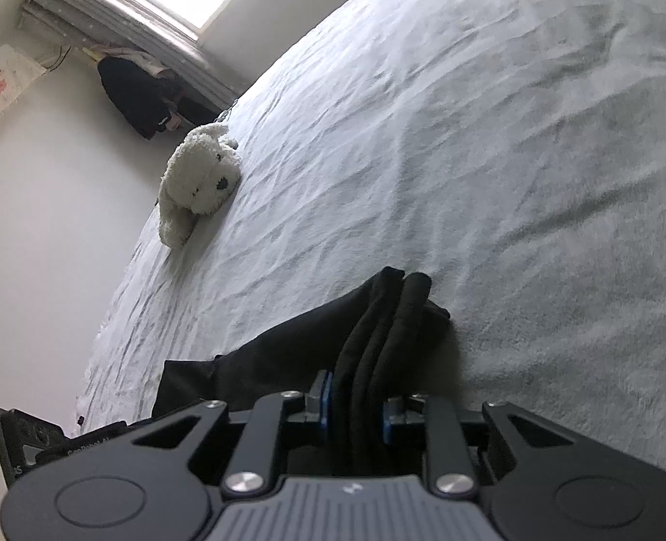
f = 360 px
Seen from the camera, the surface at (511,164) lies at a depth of 6.5 inches.
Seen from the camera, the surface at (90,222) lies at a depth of 70.4 inches.
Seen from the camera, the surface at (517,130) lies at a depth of 6.7 inches.
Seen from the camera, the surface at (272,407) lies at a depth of 3.4 inches.
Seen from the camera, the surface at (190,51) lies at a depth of 79.6 inches.
